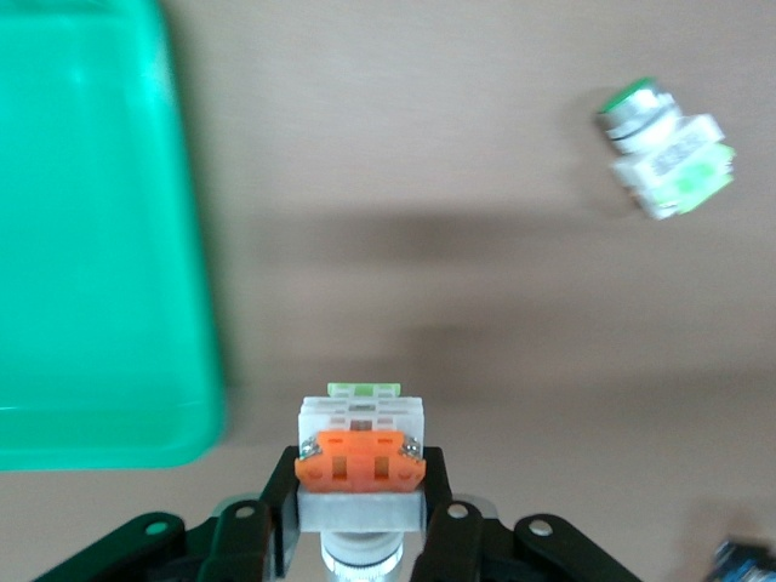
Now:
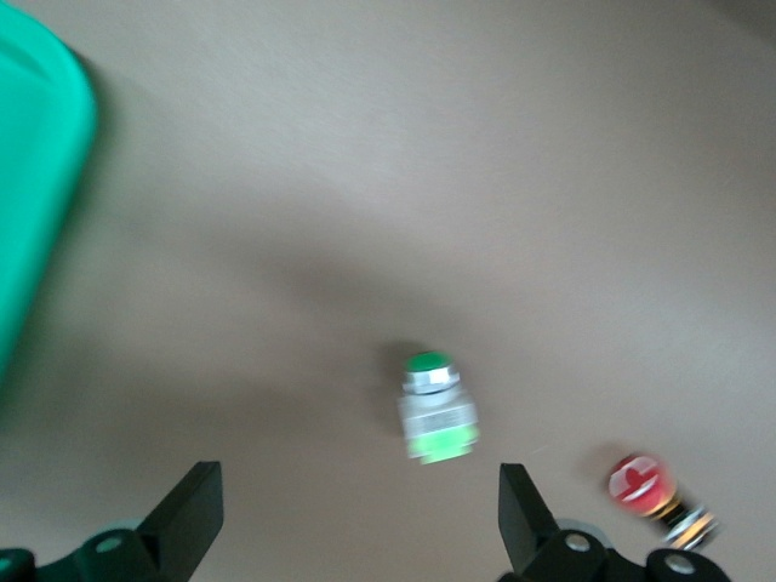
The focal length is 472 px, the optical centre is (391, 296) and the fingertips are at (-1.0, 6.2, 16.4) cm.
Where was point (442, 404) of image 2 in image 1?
[666, 136]
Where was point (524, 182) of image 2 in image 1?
out of view
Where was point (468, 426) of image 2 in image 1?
[716, 143]
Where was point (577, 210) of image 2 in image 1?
out of view
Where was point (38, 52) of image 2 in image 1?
out of view
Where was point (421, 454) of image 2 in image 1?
[670, 205]
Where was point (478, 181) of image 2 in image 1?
out of view
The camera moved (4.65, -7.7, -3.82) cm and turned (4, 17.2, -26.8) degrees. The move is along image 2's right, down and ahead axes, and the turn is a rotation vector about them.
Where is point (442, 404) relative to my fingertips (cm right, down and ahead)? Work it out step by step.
In image 1: (666, 136)
Lens distortion: small
Corrected for the turn = (666, 136) rotated by (-4, -17.2, 26.8) degrees = (530, 280)
Disparity in y = 280 - 404 = -124 px
Pixels from centre = 280 - 296 = -16 px
Depth = (focal length * move down - pixels from centre * move ahead) / disparity = (472 * (-7.7) - (-16) * (-3.82)) / (-124) = (-3634.4 - 61.12) / (-124) = -3695.52 / (-124) = 29.8 cm
Right of the camera = (x - centre x) * depth / focal length = (442 - 391) * 29.8 / 472 = 3.2 cm
Down from the camera = (y - centre y) * depth / focal length = (404 - 296) * 29.8 / 472 = 6.8 cm
Offset = (right, down, depth) - fingertips = (3.2, 6.8, 29.8) - (-1.0, 6.2, 16.4) = (4.2, 0.6, 13.4) cm
Is that point where the fingertips would close? no
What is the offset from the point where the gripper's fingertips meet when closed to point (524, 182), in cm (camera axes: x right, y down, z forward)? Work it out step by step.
In image 1: out of view, so can't triangulate
Estimated depth ~ 28.1 cm
Right of the camera = (x - centre x) * depth / focal length = (524 - 391) * 28.1 / 472 = 7.9 cm
Down from the camera = (y - centre y) * depth / focal length = (182 - 296) * 28.1 / 472 = -6.8 cm
Offset = (right, down, depth) - fingertips = (7.9, -6.8, 28.1) - (-1.0, 6.2, 16.4) = (8.9, -13.0, 11.7) cm
Is that point where the fingertips would close? no
